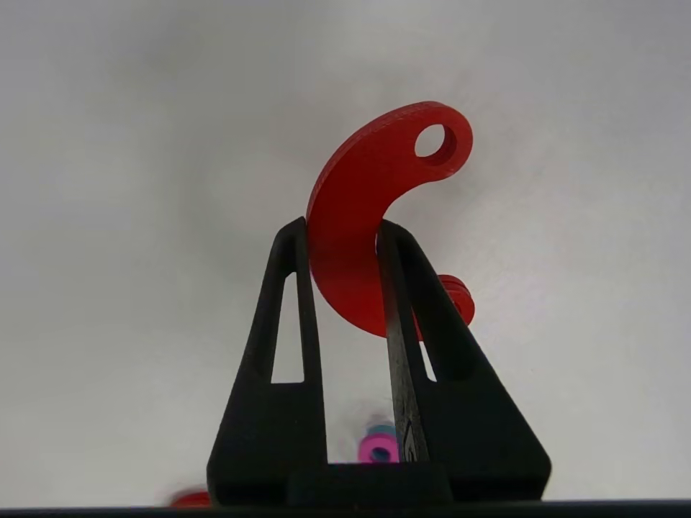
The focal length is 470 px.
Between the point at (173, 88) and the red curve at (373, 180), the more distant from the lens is the point at (173, 88).
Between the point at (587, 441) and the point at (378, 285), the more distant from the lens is the point at (587, 441).
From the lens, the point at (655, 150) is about 174 millimetres away.
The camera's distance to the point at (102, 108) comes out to 188 millimetres.
